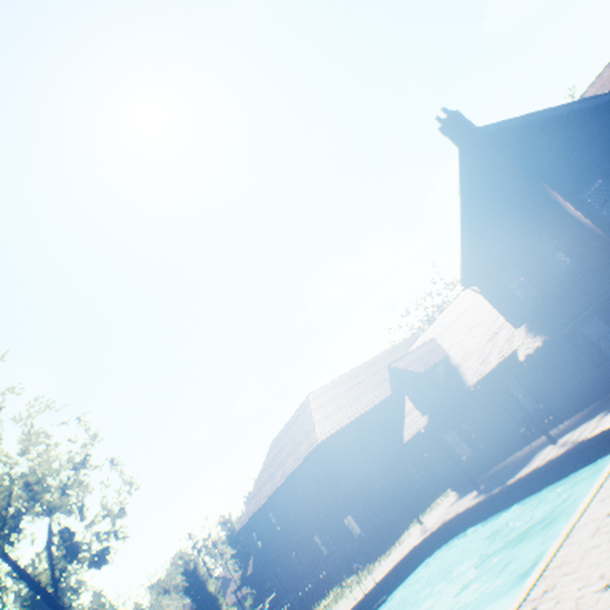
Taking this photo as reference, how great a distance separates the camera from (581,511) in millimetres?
11138

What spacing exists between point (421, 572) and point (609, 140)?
18362 millimetres

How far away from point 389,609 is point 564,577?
14.1 m

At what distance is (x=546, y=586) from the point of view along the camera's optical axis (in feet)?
30.4

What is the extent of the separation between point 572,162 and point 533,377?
30.8 feet

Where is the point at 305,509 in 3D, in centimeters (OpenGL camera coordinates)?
(0, -1521, -4043)

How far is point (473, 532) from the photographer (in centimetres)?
2173

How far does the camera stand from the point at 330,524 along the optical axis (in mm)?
38803

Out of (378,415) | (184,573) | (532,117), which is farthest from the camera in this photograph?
(184,573)

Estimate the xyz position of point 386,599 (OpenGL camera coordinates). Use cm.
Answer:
(320, -1138, -2140)

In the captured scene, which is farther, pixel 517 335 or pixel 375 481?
pixel 375 481

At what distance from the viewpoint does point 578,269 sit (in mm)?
20058

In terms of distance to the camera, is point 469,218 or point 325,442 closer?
point 469,218

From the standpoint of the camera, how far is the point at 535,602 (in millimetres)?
9053

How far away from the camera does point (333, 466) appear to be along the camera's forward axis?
3630 centimetres

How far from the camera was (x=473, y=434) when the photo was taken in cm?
2656

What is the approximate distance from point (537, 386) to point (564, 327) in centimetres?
402

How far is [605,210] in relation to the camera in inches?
948

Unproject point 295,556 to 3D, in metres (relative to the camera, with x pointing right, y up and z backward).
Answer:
(-0.79, -20.48, -44.67)

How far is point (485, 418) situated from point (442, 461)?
14.5 feet

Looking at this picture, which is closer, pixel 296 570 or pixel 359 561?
pixel 359 561

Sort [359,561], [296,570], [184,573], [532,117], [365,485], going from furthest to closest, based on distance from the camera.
[184,573] → [296,570] → [365,485] → [359,561] → [532,117]

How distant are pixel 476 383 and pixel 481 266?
5829 millimetres
